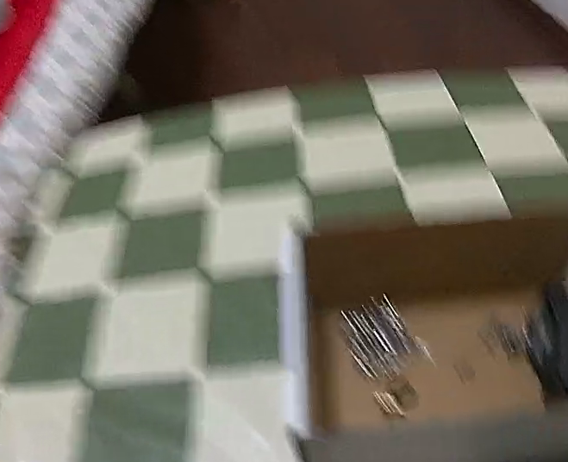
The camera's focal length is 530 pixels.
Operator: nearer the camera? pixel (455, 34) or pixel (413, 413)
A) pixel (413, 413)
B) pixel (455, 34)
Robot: A) pixel (413, 413)
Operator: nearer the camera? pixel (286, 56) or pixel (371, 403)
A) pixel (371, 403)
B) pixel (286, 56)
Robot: A) pixel (371, 403)
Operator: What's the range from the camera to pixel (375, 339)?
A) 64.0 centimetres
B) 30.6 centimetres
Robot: B) 30.6 centimetres
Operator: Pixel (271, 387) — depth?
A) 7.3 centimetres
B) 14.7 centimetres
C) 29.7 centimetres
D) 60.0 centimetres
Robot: C) 29.7 centimetres
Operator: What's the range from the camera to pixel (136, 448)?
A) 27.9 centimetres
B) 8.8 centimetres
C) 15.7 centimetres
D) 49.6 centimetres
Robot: A) 27.9 centimetres
